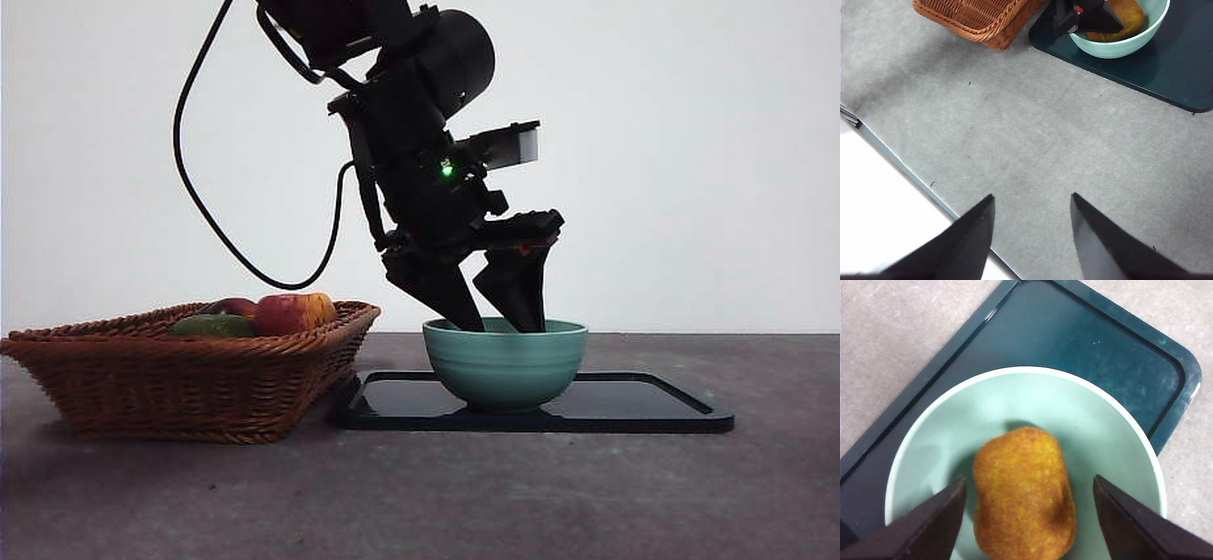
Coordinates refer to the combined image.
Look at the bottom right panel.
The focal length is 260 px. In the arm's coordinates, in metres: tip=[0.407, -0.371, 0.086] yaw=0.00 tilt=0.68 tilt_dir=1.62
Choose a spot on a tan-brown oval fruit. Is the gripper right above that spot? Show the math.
Tan-brown oval fruit: pixel (1023, 493)
Where the gripper would land: (1033, 485)
Gap right in the image ~ -0.005 m
Gap up in the image ~ -0.004 m
Image right, in the arm's axes = (cos(yaw), sin(yaw)) = (cos(0.00), sin(0.00)) = (1.000, 0.000)
Image up, in the arm's axes = (-sin(yaw), cos(yaw)) = (0.000, 1.000)
Move = gap right * image right + gap up * image up = -0.005 * (1.000, 0.000) + (-0.004) * (0.000, 1.000) = (-0.005, -0.004) m
Target = tip + move = (0.407, -0.371) + (-0.005, -0.004) = (0.402, -0.375) m
Distance to move = sqrt((-0.005)**2 + (-0.004)**2) = 0.006 m
Lined up (within 0.02 m)? 0.006 < 0.02, so yes
